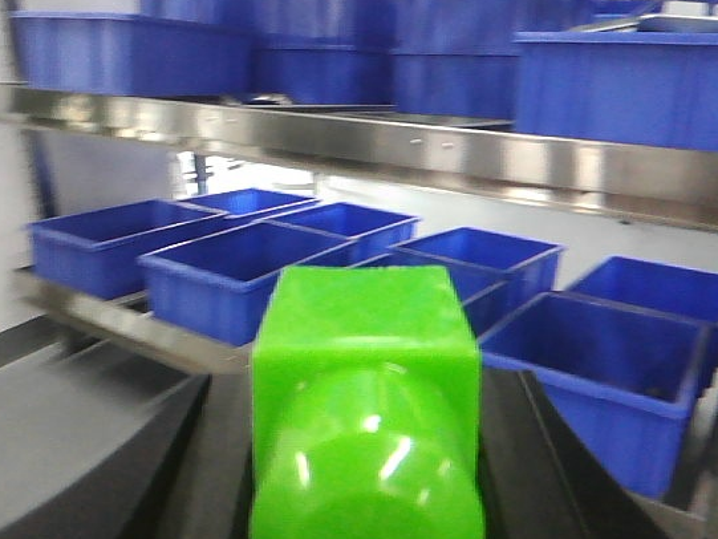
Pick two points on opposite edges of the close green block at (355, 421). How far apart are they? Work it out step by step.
Actual size ≈ 3.1 cm
Opposite edges: (254, 421), (479, 421)
Size in the image = 479 - 254 = 225 px
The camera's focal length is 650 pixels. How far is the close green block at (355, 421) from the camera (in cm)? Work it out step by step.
Distance = focal length * actual size / size in the image = 650 * 3.1 / 225 = 9.0 cm
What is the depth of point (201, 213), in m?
2.090
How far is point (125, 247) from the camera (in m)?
1.847
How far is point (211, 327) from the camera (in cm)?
161.4
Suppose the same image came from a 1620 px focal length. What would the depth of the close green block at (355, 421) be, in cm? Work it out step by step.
Distance = focal length * actual size / size in the image = 1620 * 3.1 / 225 = 22.3 cm
